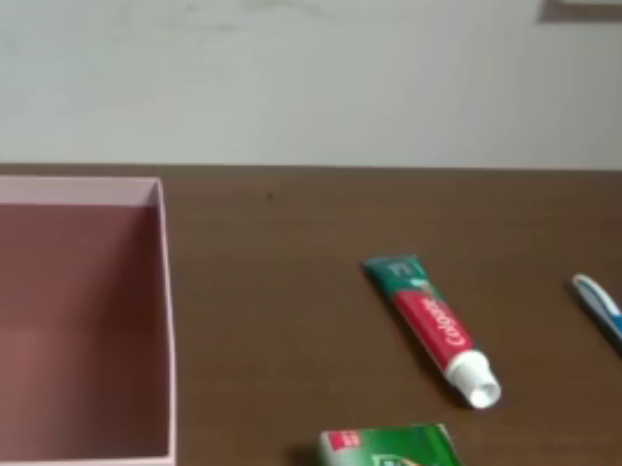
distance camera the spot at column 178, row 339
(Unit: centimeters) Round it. 41
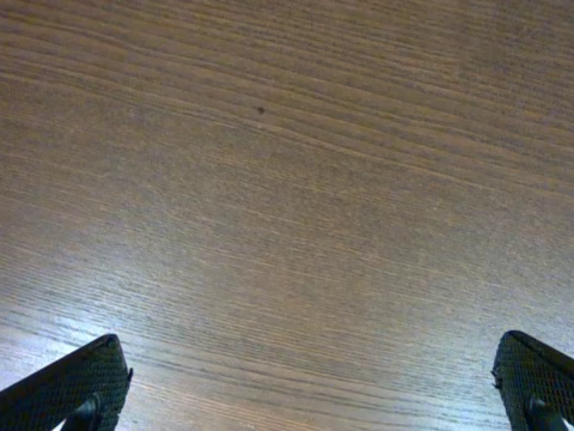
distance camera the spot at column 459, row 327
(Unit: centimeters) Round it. 23
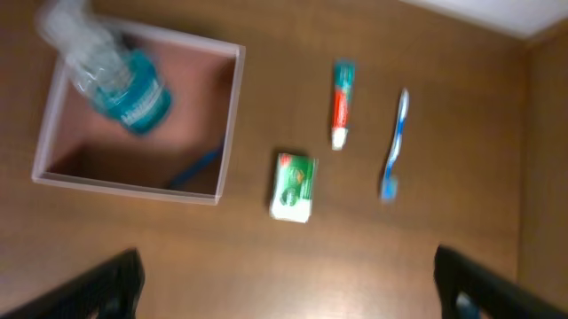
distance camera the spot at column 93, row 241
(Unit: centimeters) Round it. 38
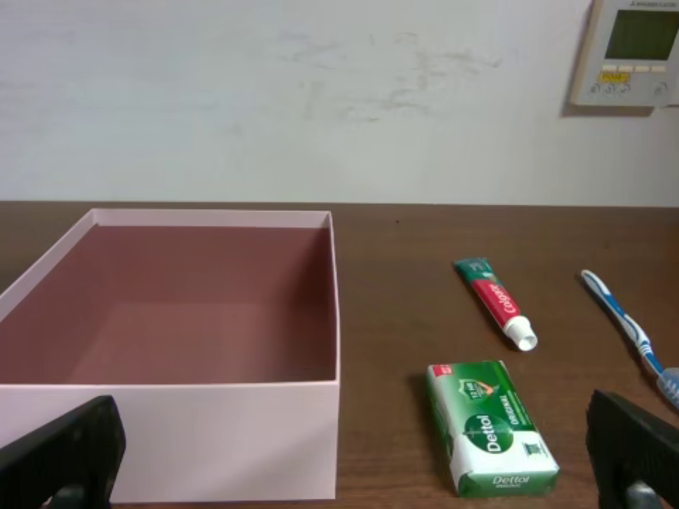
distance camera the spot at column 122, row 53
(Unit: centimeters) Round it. 52
